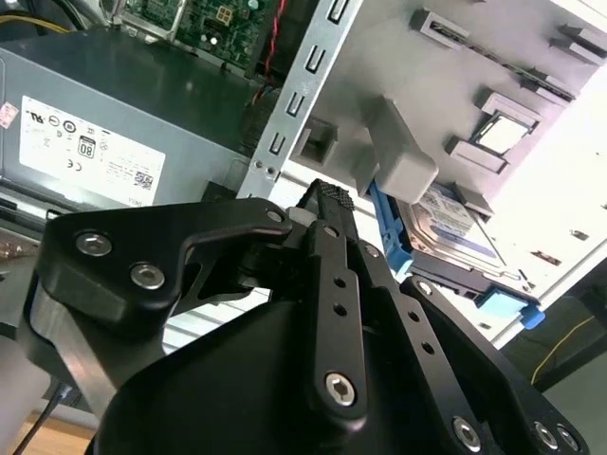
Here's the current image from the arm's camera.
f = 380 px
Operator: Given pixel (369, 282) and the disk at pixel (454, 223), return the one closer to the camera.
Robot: Pixel (369, 282).
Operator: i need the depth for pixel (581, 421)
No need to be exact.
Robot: Roughly 159 centimetres.
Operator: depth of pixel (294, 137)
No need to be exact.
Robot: Roughly 19 centimetres.
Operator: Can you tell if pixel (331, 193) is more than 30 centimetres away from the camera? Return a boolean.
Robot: False
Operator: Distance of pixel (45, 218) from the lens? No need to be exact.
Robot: Roughly 22 centimetres.
